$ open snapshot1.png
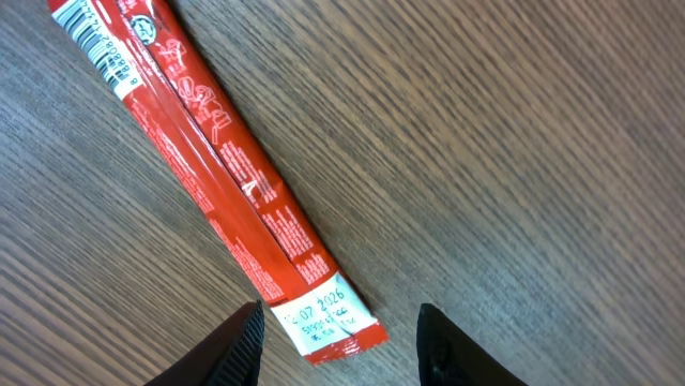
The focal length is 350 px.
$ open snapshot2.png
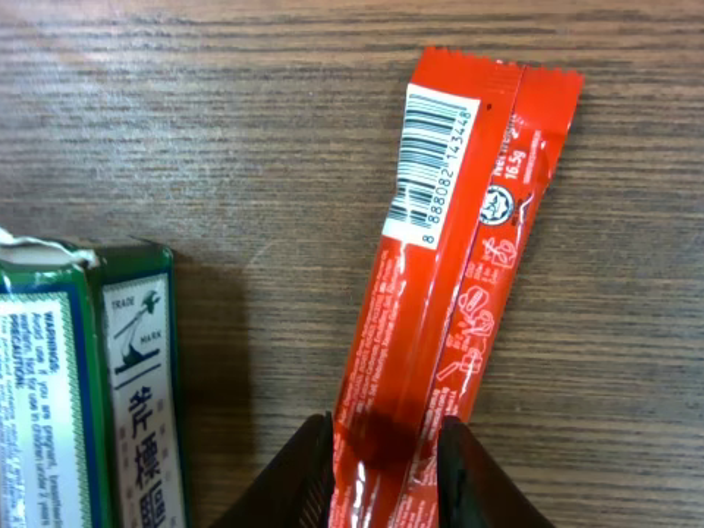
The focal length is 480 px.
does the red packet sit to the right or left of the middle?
Right.

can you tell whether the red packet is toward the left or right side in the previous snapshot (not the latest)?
Left.

